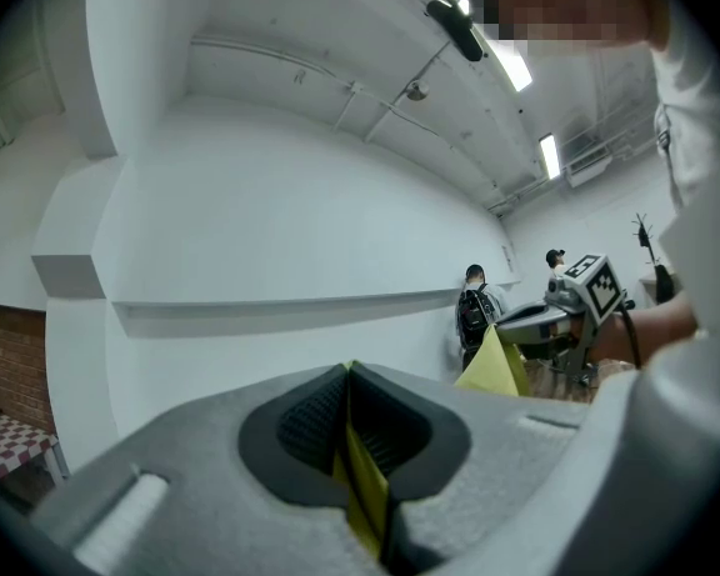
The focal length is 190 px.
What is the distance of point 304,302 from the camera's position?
3.508 ft

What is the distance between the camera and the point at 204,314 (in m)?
0.77

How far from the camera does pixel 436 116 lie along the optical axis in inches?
61.54

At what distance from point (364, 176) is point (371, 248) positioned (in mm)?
686

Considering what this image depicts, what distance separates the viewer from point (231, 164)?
84.5 centimetres

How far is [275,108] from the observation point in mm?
1122

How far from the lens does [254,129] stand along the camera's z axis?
0.97 metres

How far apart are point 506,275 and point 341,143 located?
3286 millimetres

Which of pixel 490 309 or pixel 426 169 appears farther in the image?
pixel 426 169

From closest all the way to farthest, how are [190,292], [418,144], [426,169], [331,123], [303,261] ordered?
1. [190,292]
2. [303,261]
3. [331,123]
4. [418,144]
5. [426,169]

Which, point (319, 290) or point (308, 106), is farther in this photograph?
point (308, 106)

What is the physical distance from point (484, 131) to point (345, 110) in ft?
6.22

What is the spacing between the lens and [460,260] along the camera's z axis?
76.38 inches

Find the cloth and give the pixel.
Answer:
[364, 485]

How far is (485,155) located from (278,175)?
295.3cm

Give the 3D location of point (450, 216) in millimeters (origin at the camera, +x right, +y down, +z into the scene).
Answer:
(1127, -864, 2125)

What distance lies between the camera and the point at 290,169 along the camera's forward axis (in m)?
1.06

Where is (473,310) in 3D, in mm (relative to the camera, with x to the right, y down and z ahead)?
(913, 190, 1414)
